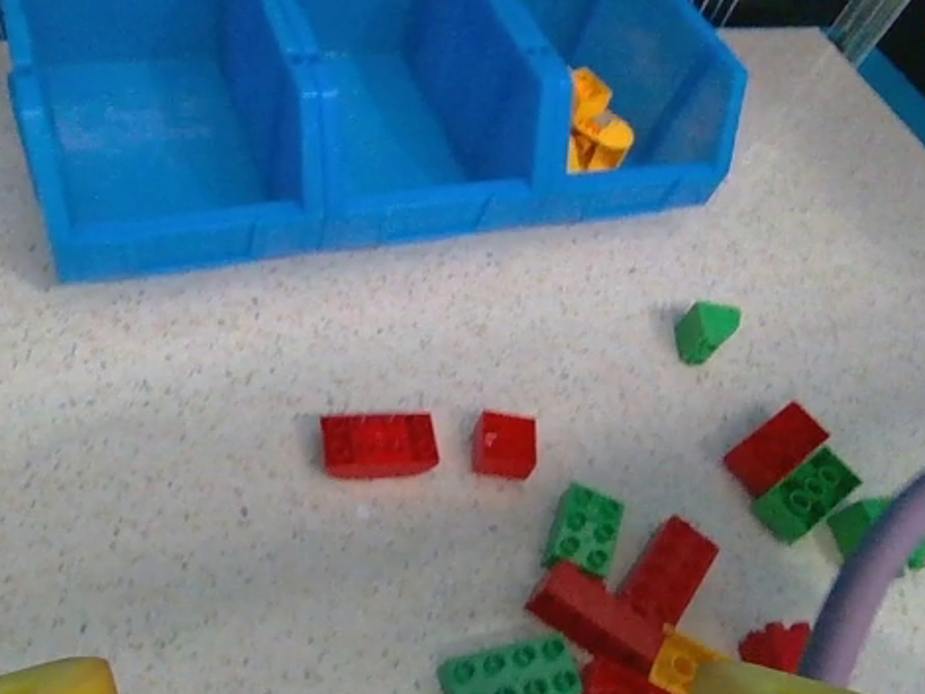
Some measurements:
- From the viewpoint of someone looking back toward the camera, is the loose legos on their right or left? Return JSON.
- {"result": "left"}
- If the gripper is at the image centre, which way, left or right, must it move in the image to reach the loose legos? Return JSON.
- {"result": "right"}
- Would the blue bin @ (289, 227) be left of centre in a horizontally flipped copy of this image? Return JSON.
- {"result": "no"}
